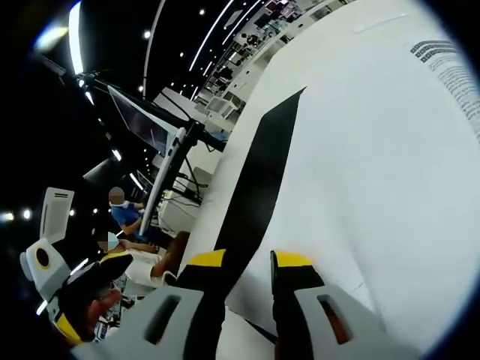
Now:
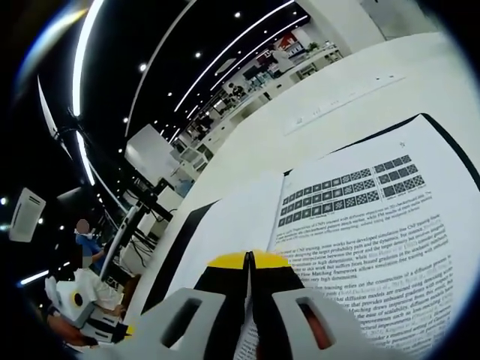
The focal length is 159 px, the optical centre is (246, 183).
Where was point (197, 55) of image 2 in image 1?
[201, 12]
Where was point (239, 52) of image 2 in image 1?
[244, 3]
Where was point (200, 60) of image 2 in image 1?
[205, 17]
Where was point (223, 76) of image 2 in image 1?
[232, 29]
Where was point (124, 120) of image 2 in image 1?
[140, 88]
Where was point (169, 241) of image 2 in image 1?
[234, 159]
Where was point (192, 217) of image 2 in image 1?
[267, 119]
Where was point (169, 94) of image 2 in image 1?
[181, 54]
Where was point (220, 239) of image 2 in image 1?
[350, 99]
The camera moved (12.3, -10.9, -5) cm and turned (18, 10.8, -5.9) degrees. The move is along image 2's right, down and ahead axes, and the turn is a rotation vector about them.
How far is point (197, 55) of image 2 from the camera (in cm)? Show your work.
Match in image 1: (201, 12)
Lens distortion: too large to triangulate
Estimated depth ≈ 317.7 cm
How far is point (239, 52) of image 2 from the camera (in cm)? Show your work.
Match in image 1: (244, 3)
Lens distortion: too large to triangulate
Estimated depth ≈ 441.4 cm
